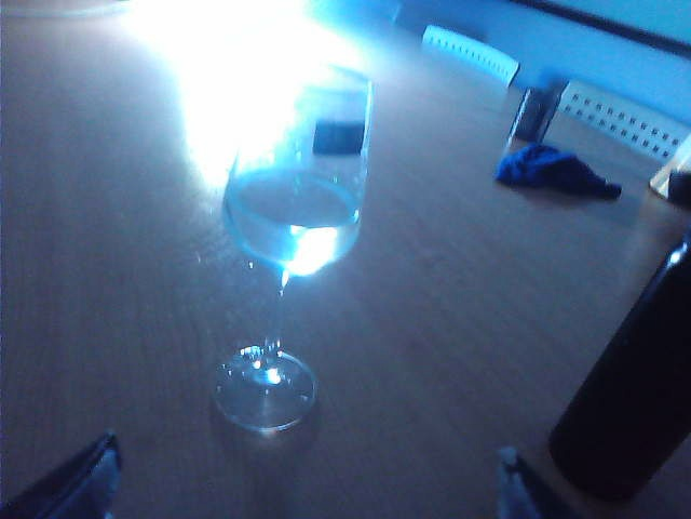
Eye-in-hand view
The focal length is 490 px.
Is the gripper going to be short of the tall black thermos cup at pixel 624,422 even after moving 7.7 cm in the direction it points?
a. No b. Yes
b
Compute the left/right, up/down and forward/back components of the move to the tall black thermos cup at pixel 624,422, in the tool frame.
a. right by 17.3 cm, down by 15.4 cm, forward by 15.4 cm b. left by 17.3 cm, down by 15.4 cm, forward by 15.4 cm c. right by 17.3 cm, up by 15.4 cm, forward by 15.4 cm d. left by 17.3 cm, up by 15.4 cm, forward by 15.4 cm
a
